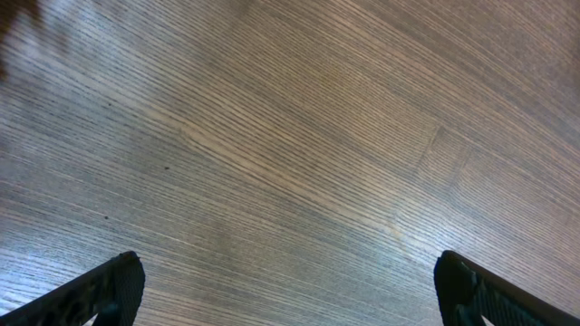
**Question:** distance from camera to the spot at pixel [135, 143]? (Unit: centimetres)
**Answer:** 17.7

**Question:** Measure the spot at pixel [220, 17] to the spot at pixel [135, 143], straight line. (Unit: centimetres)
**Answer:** 9.4

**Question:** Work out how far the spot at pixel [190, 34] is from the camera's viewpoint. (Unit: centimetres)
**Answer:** 18.0

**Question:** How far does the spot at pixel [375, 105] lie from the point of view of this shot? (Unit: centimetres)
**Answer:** 21.3

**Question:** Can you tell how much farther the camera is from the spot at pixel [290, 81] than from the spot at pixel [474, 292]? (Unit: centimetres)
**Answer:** 12.2

